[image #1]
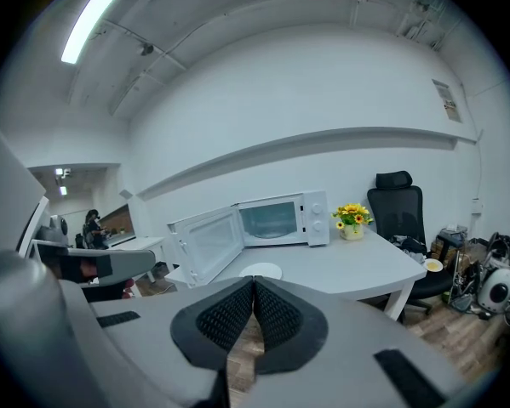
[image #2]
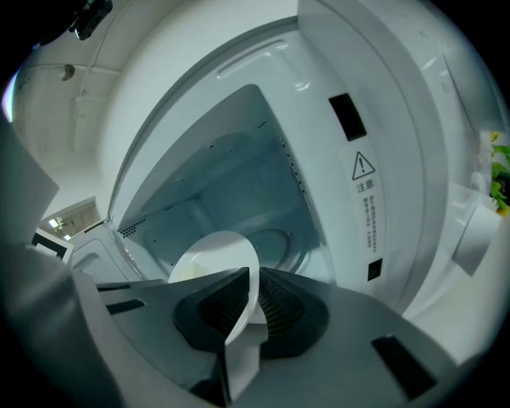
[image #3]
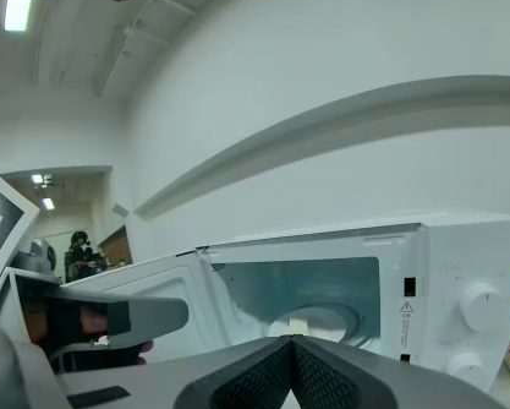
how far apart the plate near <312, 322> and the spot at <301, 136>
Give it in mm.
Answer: 914
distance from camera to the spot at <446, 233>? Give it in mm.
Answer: 97
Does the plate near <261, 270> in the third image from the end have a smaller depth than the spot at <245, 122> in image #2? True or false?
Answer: False
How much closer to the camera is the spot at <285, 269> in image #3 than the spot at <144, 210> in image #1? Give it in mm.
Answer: 1531
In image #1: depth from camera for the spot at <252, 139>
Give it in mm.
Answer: 1156
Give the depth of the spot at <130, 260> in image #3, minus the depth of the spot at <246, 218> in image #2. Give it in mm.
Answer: 2187
